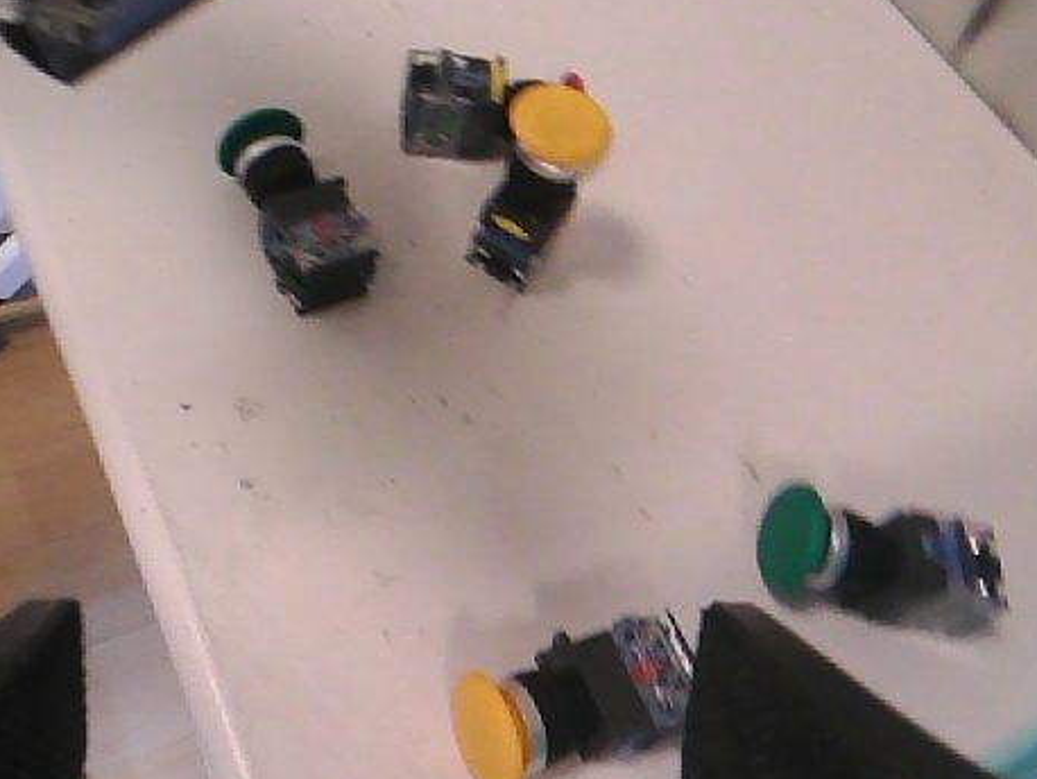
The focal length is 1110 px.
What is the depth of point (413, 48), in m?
0.531
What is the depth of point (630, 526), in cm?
42.1
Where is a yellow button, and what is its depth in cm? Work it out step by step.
Location: (562, 123)
Edge pixels: (510, 106), (610, 144)
Apparent size = sqrt((610 - 510)^2 + (144 - 106)^2) = 107 px
Actual size: about 4.1 cm
Depth = focal length * actual size / apparent size = 1110 * 4.1 / 107 = 42.5 cm
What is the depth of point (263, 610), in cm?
37.9
